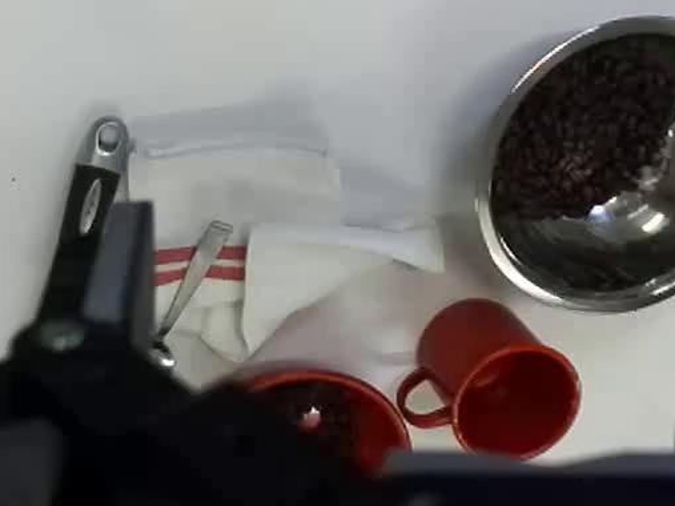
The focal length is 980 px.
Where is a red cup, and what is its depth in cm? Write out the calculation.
Position in the image: (507, 384)
Opposite edges: (419, 347), (574, 416)
Apparent size = √((574 − 419)² + (416 − 347)²) = 170 px
Actual size ≈ 10.9 cm
Distance from the camera = focal length × actual size ÷ apparent size = 980 × 10.9 ÷ 170 = 62.8 cm
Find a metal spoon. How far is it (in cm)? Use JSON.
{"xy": [217, 231], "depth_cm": 63.8}
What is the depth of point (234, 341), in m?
0.651
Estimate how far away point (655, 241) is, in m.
0.664
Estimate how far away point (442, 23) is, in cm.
65.0
